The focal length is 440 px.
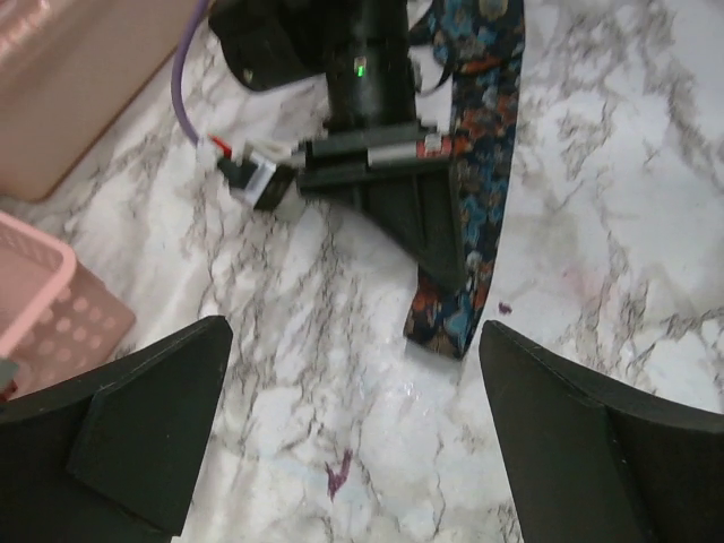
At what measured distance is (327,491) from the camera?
253mm

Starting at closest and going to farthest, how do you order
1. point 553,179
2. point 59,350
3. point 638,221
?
1. point 59,350
2. point 638,221
3. point 553,179

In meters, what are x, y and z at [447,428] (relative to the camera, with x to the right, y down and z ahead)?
(0.049, 0.090, 0.262)

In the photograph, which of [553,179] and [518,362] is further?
[553,179]

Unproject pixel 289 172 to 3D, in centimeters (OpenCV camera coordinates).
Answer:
(-5.4, -7.5, 31.8)

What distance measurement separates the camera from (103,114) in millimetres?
397

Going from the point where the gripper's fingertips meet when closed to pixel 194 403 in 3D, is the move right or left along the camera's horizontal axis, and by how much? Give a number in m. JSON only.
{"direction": "left", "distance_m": 0.041}

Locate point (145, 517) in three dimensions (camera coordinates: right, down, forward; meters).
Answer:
(-0.048, 0.053, 0.096)

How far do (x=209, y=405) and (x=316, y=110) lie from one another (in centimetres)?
32.6

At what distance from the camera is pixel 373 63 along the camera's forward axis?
0.259m

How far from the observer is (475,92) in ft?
1.220

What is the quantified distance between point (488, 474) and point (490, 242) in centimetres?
14.9

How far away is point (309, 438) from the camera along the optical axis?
10.56 inches

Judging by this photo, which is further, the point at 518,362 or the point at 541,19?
the point at 541,19

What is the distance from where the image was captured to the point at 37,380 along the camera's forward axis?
0.250 metres

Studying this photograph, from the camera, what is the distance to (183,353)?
114 mm

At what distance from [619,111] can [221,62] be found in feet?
1.226

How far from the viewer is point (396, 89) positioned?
264 millimetres

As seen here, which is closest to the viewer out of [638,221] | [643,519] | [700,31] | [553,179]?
[643,519]

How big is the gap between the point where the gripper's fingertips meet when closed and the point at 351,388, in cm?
14.0

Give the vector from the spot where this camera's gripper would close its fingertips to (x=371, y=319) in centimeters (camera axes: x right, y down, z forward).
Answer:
(1.1, 1.0, 15.0)

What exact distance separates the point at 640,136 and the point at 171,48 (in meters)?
0.443

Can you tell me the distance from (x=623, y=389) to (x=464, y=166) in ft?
0.881

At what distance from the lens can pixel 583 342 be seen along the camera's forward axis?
277 mm

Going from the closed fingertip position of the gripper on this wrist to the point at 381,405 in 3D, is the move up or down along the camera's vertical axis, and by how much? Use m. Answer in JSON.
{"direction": "down", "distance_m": 0.060}

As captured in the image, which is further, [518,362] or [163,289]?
[163,289]

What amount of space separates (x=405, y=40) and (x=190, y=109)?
24.2 centimetres
